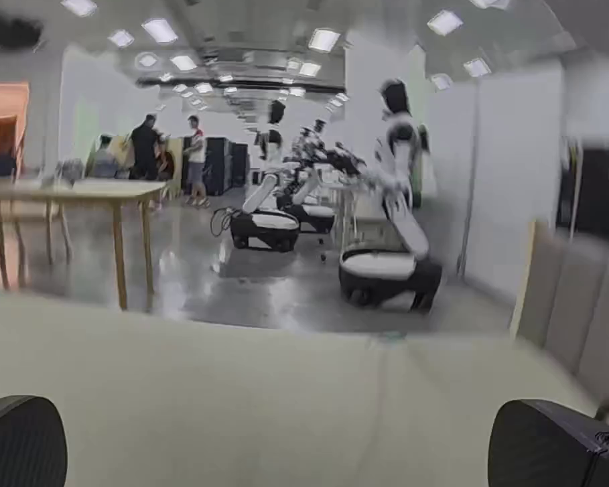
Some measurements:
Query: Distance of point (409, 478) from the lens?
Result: 0.54 m
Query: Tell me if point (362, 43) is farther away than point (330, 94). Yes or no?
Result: No
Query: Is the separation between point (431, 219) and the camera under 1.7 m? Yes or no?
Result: No
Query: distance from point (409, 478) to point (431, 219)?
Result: 3.53 m
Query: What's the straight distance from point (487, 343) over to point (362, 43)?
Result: 5.63 m
